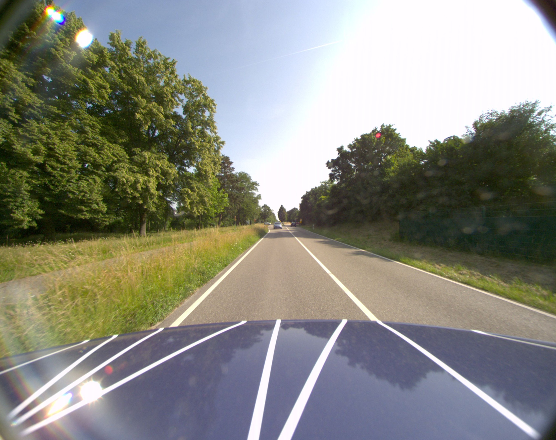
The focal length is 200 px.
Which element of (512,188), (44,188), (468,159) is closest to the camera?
(512,188)

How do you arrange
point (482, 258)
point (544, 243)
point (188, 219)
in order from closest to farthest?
point (544, 243) < point (482, 258) < point (188, 219)

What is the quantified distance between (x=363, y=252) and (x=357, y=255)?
1.18 m

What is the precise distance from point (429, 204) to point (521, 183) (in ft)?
14.1

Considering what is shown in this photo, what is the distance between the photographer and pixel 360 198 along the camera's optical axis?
859 inches

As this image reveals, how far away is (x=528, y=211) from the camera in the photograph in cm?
1113

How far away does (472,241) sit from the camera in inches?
303

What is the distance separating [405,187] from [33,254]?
2365 centimetres

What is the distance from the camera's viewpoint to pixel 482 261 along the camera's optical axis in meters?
6.82

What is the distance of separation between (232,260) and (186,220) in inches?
1381

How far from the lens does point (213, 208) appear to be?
30.4m

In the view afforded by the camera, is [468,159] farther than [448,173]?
No

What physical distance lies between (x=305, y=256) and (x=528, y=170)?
44.5ft

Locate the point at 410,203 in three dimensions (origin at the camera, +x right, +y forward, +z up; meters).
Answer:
(10.36, 15.44, 1.48)

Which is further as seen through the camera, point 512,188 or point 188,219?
point 188,219

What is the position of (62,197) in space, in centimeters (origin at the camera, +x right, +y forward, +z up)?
(-1407, 1268, 159)

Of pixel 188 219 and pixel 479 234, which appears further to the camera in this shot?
pixel 188 219

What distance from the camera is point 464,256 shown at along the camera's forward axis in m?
7.59

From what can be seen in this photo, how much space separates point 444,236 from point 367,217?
13.0 meters

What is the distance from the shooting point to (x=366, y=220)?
77.1 ft

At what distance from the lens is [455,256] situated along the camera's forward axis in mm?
7915

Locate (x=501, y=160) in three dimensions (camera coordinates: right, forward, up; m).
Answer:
(12.35, 10.84, 3.40)

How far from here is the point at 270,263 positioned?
25.4ft
